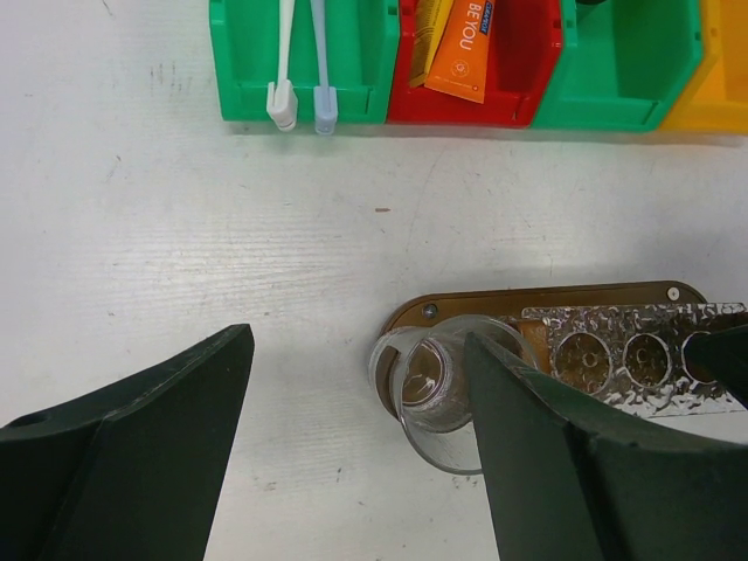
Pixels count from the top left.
does the yellow bin at (713, 105) fall within 100 cm of gripper tips
(Y/N)
Y
Along the gripper's forward direction, how far do the fingertips have left to the orange toothpaste tube at (461, 63)?
Approximately 26.7 cm
to reach the orange toothpaste tube at (461, 63) do the jaws go right? (Y/N)
Y
How far is the red bin at (526, 47) beyond where the jaws currently end, along the gripper axis?
Approximately 27.8 cm
Relative to the TCP, is the red bin at (526, 47) off to the right? (Y/N)
Y
